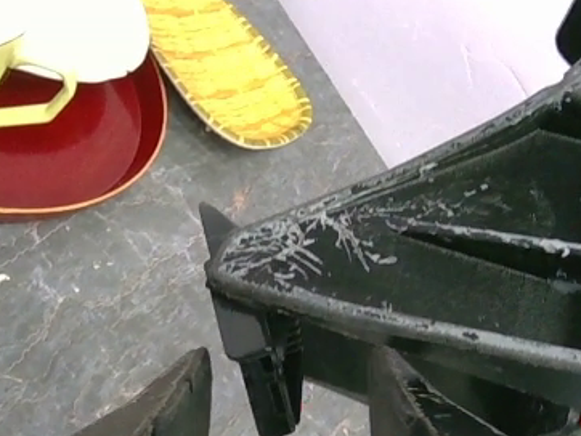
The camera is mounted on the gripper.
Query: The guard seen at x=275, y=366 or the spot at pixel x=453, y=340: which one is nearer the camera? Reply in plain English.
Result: The spot at pixel x=453, y=340 is nearer the lens.
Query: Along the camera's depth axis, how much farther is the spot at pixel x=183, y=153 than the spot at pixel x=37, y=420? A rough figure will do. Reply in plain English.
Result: Just about 21 cm.
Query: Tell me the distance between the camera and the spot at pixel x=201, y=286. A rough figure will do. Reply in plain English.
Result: Looks like 48 cm.
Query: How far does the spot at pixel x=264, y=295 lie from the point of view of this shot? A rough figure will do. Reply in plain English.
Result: Around 12 cm.
